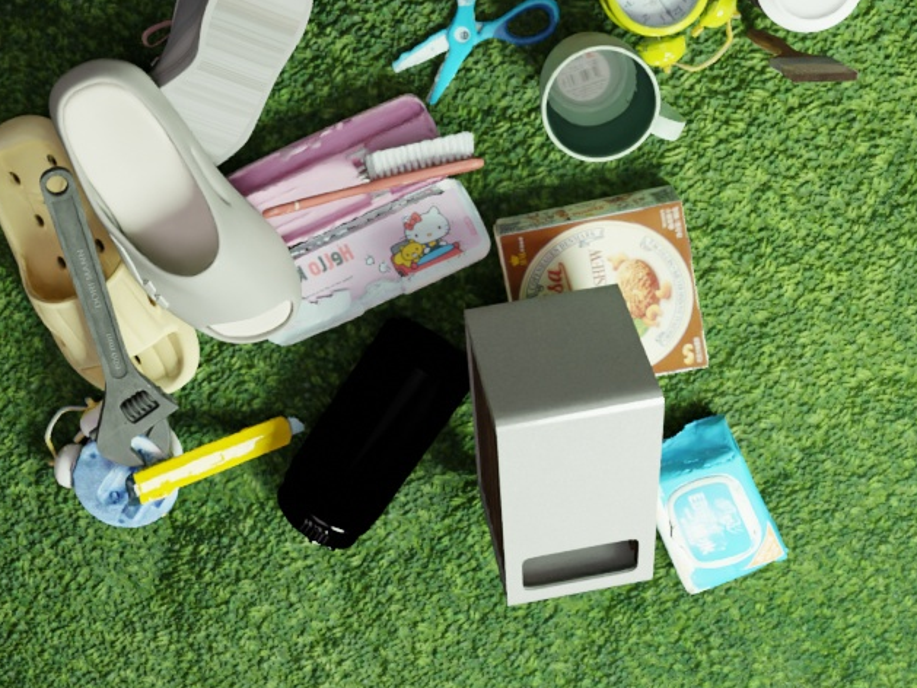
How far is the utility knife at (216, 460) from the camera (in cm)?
110.1
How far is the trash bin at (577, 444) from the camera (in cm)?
101.1
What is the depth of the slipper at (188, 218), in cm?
98.9
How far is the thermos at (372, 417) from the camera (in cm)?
108.7
